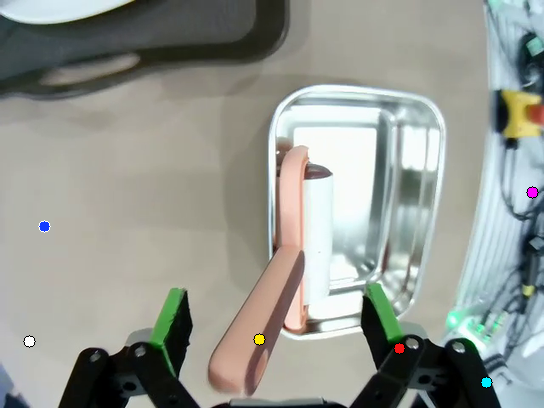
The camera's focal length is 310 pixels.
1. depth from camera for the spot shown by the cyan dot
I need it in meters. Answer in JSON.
{"result_m": 0.067}
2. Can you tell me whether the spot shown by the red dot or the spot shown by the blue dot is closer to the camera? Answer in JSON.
{"result": "spot shown by the red dot"}
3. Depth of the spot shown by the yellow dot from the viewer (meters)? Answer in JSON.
{"result_m": 0.135}
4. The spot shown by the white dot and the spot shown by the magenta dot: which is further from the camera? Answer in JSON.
{"result": "spot shown by the magenta dot"}
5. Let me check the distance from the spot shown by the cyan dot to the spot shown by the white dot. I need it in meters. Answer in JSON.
{"result_m": 0.397}
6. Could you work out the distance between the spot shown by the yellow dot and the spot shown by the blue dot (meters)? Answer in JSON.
{"result_m": 0.213}
